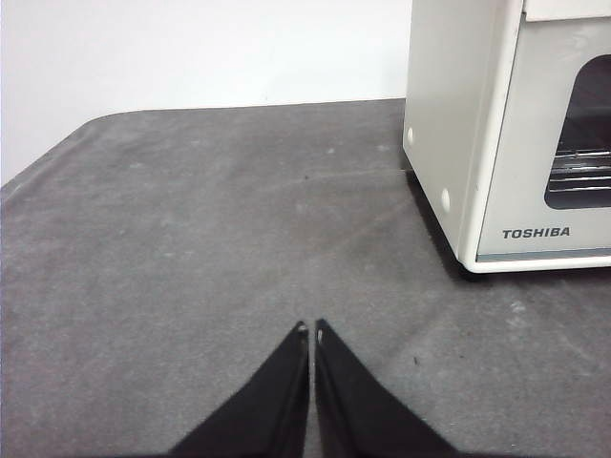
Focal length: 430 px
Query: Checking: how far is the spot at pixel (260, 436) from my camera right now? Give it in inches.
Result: around 2.7in
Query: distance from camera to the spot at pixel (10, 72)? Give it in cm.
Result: around 64.3cm
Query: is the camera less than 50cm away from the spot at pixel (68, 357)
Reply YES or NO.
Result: YES
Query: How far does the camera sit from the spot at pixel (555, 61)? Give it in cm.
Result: around 21.3cm
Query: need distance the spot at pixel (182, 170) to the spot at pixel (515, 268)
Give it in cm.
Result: around 36.5cm
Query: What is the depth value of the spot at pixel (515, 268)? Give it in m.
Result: around 0.279m
